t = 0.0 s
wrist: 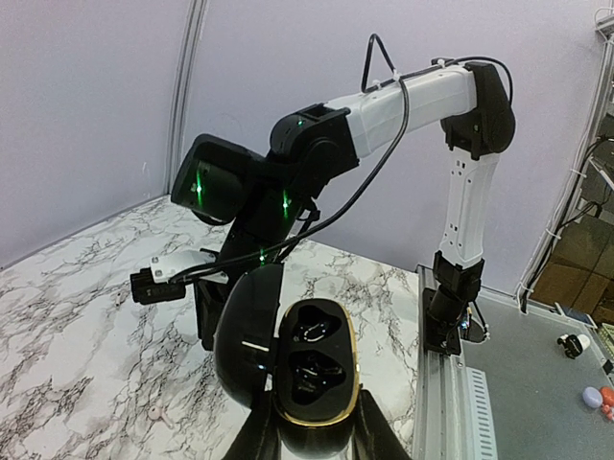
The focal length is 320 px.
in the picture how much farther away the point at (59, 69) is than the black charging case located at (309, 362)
Roughly 33.5 cm farther from the camera.

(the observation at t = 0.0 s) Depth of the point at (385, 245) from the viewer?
Maybe 78.5 cm.

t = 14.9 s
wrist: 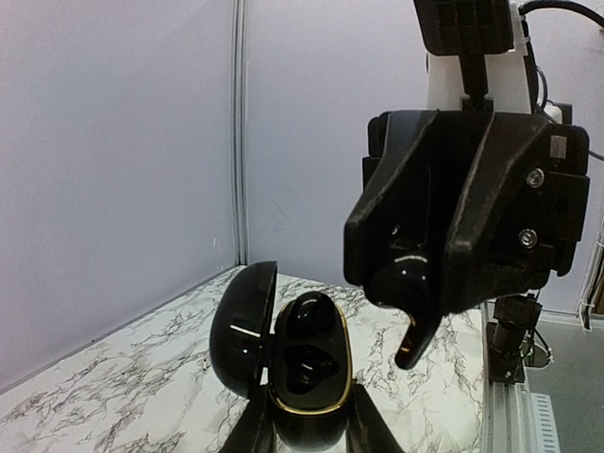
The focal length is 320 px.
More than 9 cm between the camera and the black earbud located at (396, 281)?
no

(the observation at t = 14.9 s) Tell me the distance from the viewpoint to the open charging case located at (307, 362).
Roughly 8.0 cm from the viewpoint.

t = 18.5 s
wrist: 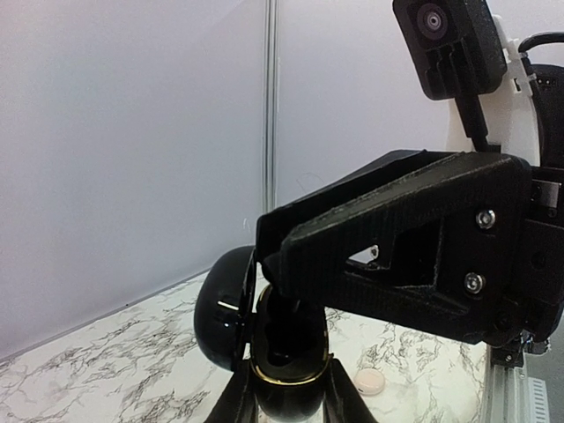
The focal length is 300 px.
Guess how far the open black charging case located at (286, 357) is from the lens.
Close to 8.1 cm.

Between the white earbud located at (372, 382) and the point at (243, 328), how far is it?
Straight line: 42.2 cm.

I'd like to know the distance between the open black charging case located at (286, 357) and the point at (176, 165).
It comes to 69.4 cm.

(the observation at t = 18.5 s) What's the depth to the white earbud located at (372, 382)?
Its depth is about 40.9 cm.

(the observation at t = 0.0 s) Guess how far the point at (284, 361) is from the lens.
Somewhere near 8.2 cm.

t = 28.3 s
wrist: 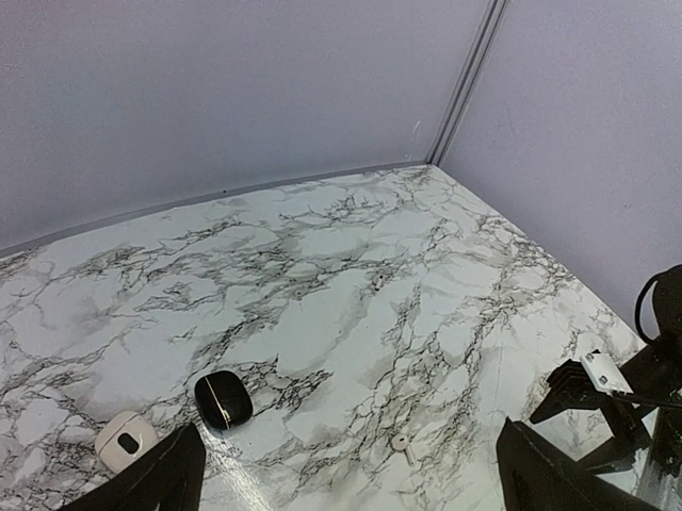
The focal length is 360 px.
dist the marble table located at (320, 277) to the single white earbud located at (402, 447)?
Best guess: 22.9 cm.

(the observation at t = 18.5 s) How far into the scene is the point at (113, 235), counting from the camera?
It's about 57.9 cm away.

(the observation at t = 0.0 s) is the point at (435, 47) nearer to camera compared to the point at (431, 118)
no

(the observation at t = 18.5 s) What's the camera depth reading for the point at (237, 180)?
I'd say 88.4 cm.

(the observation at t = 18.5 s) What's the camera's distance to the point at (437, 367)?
Approximately 42.3 cm.

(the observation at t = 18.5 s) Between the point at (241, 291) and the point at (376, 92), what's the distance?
Around 78.5 cm, point to point.

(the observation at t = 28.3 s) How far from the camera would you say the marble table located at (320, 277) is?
It's about 44.9 cm away.

